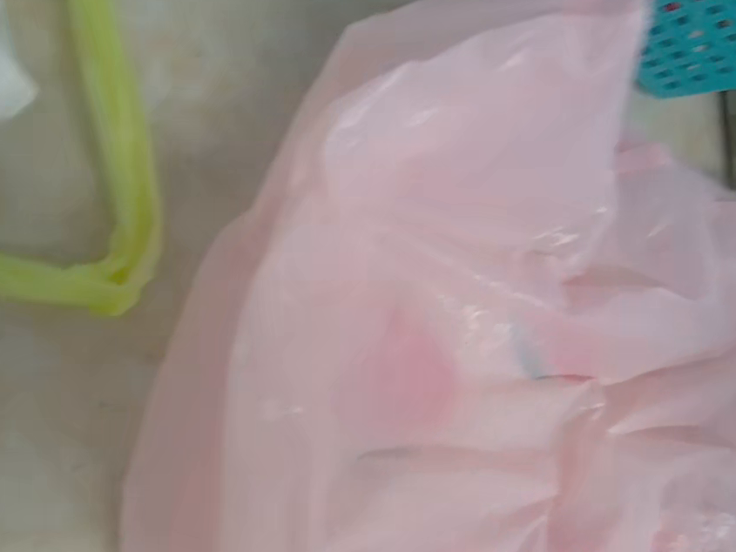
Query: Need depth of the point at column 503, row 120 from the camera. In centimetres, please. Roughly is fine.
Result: It's 17 centimetres away.
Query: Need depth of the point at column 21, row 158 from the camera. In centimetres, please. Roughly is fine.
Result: It's 15 centimetres away.
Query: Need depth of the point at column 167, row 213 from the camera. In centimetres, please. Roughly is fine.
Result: It's 17 centimetres away.
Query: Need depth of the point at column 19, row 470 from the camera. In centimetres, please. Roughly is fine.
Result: It's 14 centimetres away.
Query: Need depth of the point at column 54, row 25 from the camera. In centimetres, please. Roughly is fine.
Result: It's 16 centimetres away.
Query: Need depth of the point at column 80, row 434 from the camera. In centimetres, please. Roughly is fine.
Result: It's 15 centimetres away.
